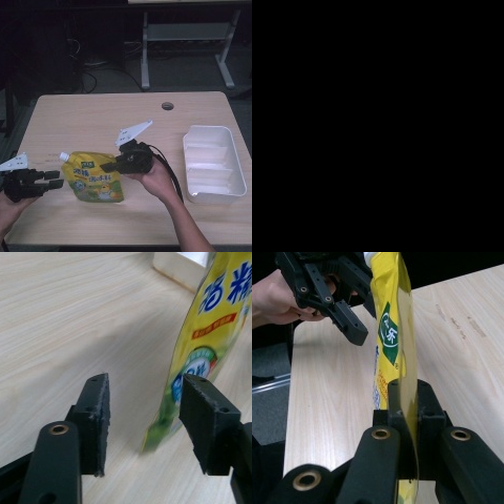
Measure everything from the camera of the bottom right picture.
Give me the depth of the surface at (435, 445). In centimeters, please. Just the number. 7.7
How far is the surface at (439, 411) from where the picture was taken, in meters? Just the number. 0.079
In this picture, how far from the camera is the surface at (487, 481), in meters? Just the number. 0.051
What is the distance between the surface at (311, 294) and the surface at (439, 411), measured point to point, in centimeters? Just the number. 18.4
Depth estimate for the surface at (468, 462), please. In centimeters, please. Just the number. 5.8
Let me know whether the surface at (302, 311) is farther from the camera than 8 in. Yes.
